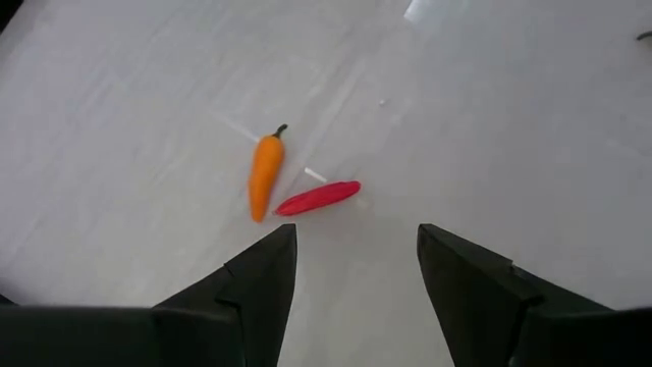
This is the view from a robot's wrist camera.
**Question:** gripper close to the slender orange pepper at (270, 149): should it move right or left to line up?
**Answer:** left

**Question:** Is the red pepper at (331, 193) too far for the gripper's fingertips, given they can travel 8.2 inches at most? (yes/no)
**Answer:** no

